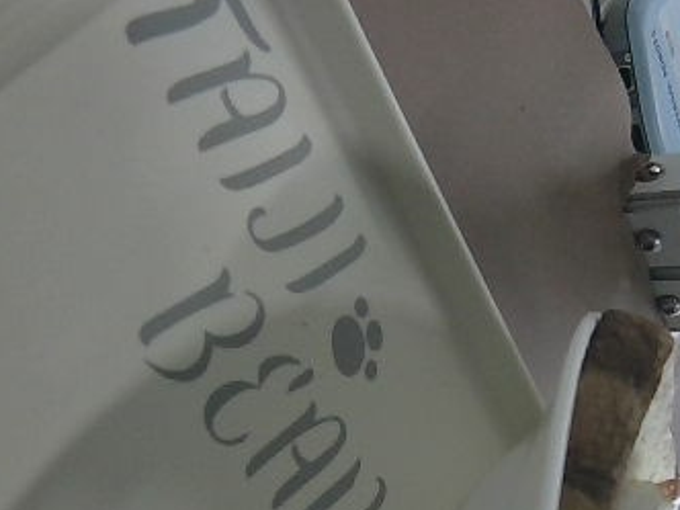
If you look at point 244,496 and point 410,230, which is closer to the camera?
point 244,496

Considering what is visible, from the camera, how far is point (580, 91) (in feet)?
1.07

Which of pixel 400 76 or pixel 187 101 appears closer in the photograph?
pixel 187 101

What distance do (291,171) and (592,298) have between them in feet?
0.50

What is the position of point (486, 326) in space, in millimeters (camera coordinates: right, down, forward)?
(40, 20, 260)

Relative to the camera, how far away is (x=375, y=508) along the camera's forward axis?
23.1 cm

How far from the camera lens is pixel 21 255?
0.17 m

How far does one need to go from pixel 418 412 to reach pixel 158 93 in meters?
0.11

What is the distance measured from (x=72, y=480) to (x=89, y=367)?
0.02 metres

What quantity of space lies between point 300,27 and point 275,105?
0.02 metres

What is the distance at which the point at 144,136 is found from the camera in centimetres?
18.6

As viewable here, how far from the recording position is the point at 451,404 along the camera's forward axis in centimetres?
25.7

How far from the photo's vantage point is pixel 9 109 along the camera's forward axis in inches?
6.53

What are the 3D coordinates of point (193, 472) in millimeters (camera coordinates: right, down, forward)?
(-29, 43, 189)

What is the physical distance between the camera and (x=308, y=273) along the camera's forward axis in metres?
0.22

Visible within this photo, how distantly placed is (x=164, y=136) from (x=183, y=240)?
20mm

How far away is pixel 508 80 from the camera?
11.42 inches

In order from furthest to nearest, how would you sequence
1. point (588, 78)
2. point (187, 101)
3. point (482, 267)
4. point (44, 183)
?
point (588, 78), point (482, 267), point (187, 101), point (44, 183)

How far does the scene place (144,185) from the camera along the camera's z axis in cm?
18.5

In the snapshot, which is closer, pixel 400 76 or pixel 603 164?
pixel 400 76

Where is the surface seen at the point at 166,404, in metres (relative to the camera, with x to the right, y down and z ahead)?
(-0.033, 0.029, 0.186)

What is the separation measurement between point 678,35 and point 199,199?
52.0 cm

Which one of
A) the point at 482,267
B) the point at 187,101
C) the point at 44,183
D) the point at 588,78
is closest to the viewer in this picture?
the point at 44,183
